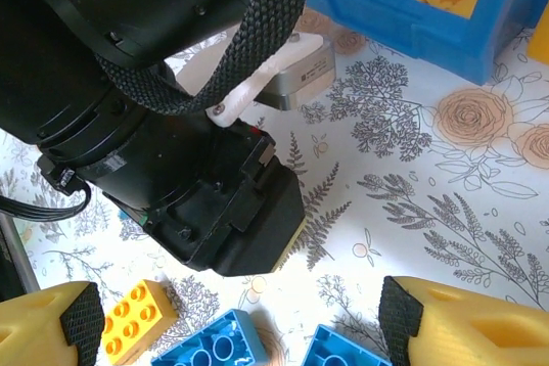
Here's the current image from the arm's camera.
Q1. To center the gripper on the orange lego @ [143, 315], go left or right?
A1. left

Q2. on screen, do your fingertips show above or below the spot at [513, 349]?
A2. above

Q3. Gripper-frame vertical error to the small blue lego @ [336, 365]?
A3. 0.111 m down

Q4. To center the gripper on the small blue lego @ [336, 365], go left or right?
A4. right

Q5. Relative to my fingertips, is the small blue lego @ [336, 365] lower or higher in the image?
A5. lower

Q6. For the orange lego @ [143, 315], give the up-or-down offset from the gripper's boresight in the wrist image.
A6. 0.138 m down

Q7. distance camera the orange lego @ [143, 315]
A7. 0.259 m

